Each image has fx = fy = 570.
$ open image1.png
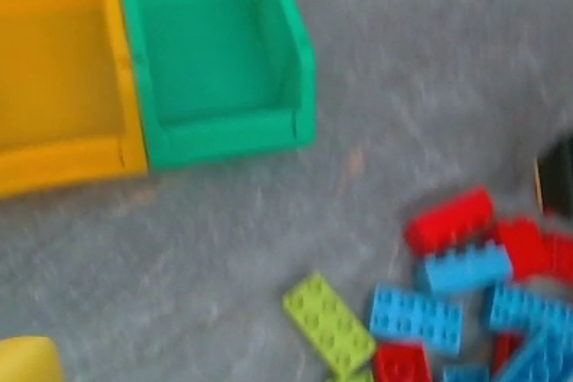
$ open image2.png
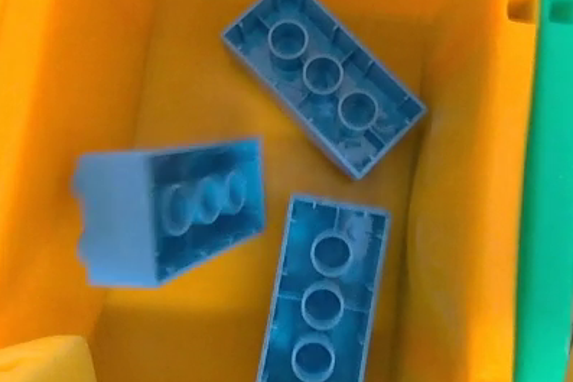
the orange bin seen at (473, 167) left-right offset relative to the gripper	3.4 centimeters to the right
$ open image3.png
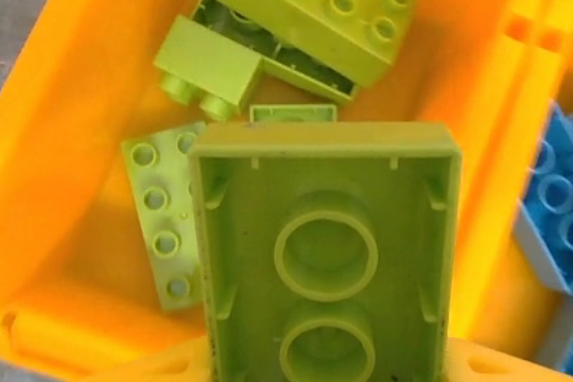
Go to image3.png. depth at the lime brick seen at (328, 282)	7.6 centimeters
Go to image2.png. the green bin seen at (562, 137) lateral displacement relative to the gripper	5.3 centimeters to the right
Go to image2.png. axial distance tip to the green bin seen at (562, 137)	4.9 centimeters
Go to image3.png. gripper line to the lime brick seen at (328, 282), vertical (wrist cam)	2.4 centimeters up
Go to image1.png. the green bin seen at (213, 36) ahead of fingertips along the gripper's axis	40.7 centimeters
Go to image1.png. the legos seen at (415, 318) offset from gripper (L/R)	6.0 centimeters to the right
